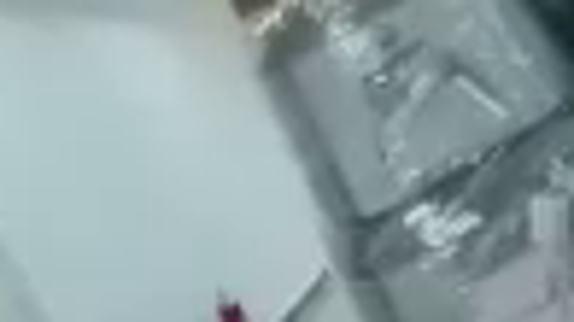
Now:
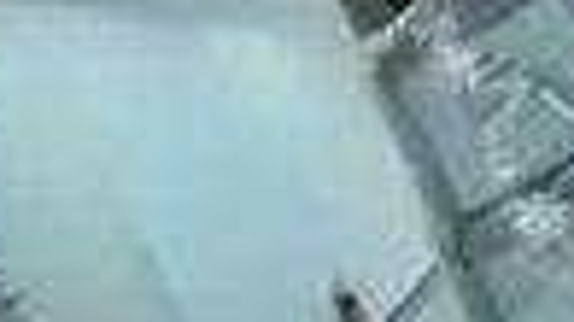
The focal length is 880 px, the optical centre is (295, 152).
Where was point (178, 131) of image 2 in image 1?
[50, 133]
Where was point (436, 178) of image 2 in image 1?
[332, 178]
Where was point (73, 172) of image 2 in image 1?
out of view
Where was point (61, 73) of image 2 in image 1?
out of view
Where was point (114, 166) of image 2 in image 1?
out of view
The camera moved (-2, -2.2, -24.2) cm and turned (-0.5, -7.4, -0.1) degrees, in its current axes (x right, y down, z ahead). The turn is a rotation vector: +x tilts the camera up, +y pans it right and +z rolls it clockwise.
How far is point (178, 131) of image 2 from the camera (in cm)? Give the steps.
In image 1: (50, 133)
Lens distortion: small
Without the rotation = (50, 133) rotated by (0.5, 7.4, 0.1) degrees = (169, 126)
Parallax in x = 169 - 178 = -9 px, too small to triangulate
Estimated depth: about 392.3 cm
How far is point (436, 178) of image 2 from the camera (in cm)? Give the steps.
In image 1: (332, 178)
Lens distortion: small
Without the rotation = (332, 178) rotated by (0.5, 7.4, 0.1) degrees = (447, 171)
Parallax in x = 447 - 436 = 11 px
Pixels from centre = 447 - 295 = 152 px
Depth = (focal length * move right - pixels from centre * move ahead) / parallax = (880 * (-2) - 152 * (-24.2)) / 11 = (-1760 - (-3678.4)) / 11 = 1918.4 / 11 = 174.4 cm
